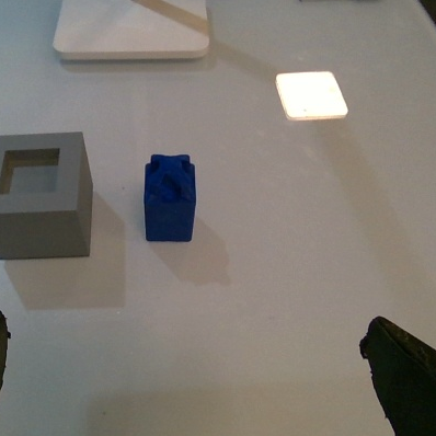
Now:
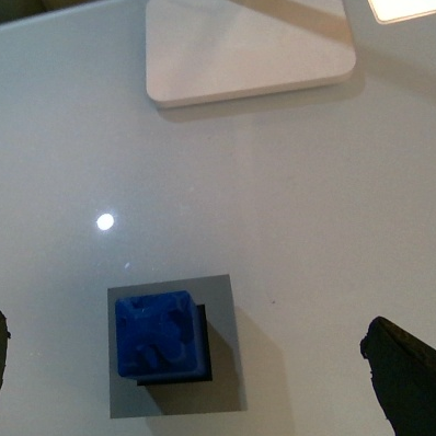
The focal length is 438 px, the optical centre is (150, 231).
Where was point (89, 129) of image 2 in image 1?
[2, 69]
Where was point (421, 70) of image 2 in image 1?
[254, 61]
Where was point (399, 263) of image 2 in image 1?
[219, 170]
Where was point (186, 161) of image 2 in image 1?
[76, 96]
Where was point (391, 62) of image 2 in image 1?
[235, 54]
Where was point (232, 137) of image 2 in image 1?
[114, 85]
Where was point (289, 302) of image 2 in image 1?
[136, 189]
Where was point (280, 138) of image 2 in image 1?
[150, 89]
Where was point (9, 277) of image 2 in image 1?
out of view
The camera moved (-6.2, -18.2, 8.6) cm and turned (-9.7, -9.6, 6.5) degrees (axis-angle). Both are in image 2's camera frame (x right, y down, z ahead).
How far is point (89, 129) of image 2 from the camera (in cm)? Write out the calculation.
In image 1: (2, 69)
Lens distortion: small
Without the rotation = (2, 69) rotated by (9.7, 9.6, -6.5) degrees = (50, 3)
Disparity in y = 3 - 129 = -126 px
Pixels from centre = 3 - 231 = -228 px
Depth = (focal length · move down - pixels from centre · move ahead) / disparity = (438 · (-18.2) - (-228) · 8.6) / (-126) = (-7971.6 - (-1960.8)) / (-126) = -6010.8 / (-126) = 47.7 cm
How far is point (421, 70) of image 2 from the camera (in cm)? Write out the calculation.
In image 1: (254, 61)
Lens distortion: small
Without the rotation = (254, 61) rotated by (9.7, 9.6, -6.5) degrees = (321, -61)
Disparity in y = -61 - 70 = -131 px
Pixels from centre = -61 - 231 = -292 px
Depth = (focal length · move down - pixels from centre · move ahead) / disparity = (438 · (-18.2) - (-292) · 8.6) / (-131) = (-7971.6 - (-2511.2)) / (-131) = -5460.4 / (-131) = 41.7 cm
